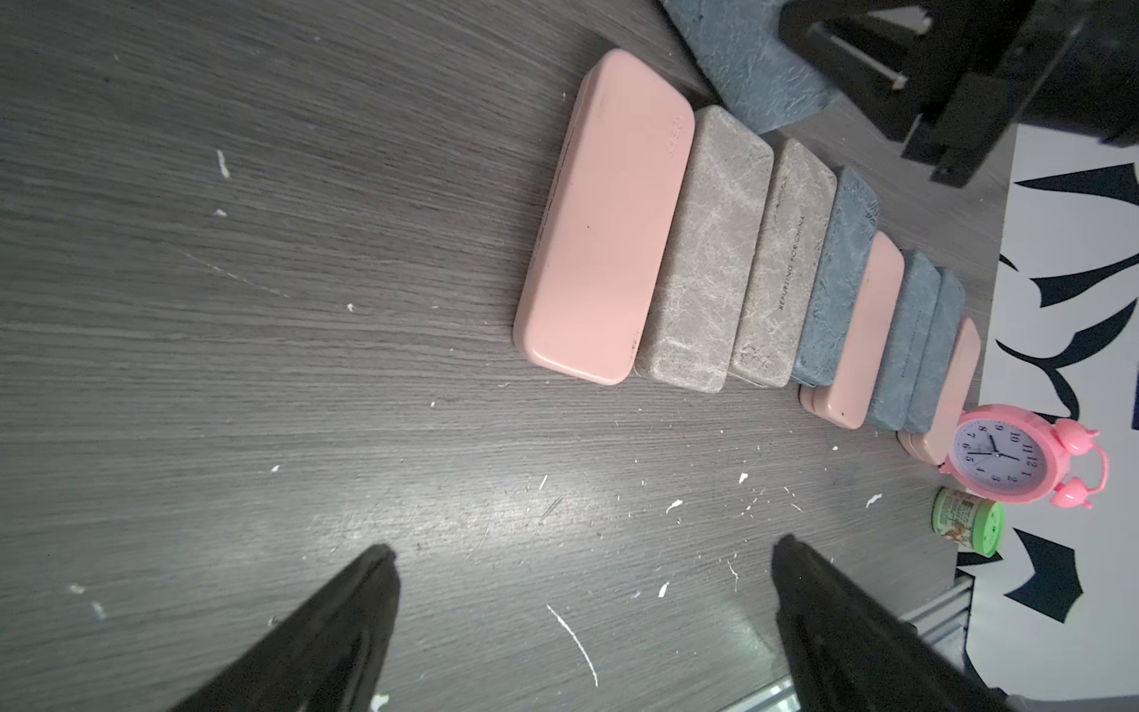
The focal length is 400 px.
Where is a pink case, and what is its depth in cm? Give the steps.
Position in the image: (603, 233)
Edge pixels: (565, 372), (649, 67)
Size in pixels = √((649 − 565)² + (372 − 67)²) = 316 px
Real size ≈ 15.7 cm
Depth = focal length × real size / size in pixels = 400 × 15.7 / 316 = 19.9 cm
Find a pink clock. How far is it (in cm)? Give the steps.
Position in the image: (1010, 453)
Edge pixels: (1017, 502), (1037, 415)
Size in pixels = √((1037 − 1017)² + (502 − 415)²) = 89 px
Real size ≈ 9.9 cm
Depth = focal length × real size / size in pixels = 400 × 9.9 / 89 = 44.5 cm
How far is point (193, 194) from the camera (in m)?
0.154
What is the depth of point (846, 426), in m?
0.352
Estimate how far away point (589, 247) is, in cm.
20.3
